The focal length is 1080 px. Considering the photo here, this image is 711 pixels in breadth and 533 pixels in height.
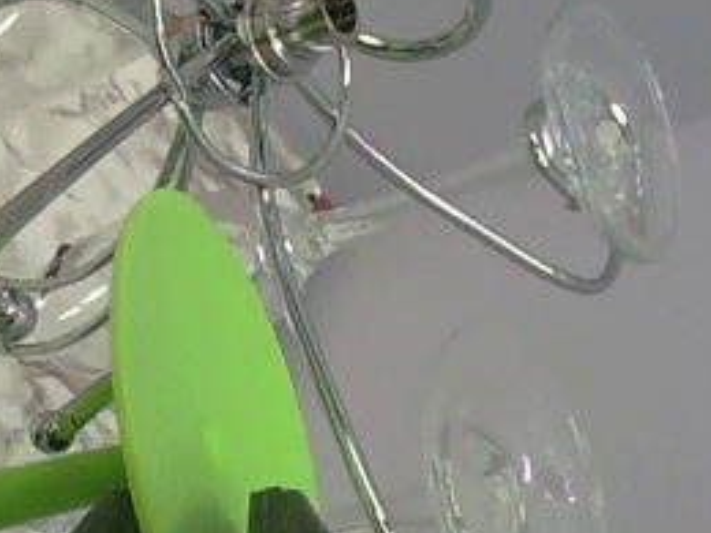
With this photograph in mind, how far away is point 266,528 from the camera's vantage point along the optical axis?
4.80 inches

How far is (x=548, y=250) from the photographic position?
2.069 feet

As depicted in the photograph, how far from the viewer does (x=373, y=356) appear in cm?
64.4

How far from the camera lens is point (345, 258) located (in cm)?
74.9

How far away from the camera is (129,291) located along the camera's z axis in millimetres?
142

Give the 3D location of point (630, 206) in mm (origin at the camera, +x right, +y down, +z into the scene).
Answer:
(69, -14, 282)

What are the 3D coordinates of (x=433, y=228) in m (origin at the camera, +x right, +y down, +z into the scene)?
(0.049, -0.024, 0.716)

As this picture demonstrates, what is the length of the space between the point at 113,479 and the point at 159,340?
25 millimetres

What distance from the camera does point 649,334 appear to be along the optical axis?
535 mm

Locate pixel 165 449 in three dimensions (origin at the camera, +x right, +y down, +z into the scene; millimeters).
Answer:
(-25, 24, 139)

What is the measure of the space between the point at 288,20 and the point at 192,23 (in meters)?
0.019

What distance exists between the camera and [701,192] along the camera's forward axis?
0.592 metres

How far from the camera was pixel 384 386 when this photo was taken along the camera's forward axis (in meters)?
0.619

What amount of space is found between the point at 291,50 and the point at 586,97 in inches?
3.86

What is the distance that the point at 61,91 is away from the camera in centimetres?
59.2

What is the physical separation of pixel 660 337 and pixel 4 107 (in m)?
0.351
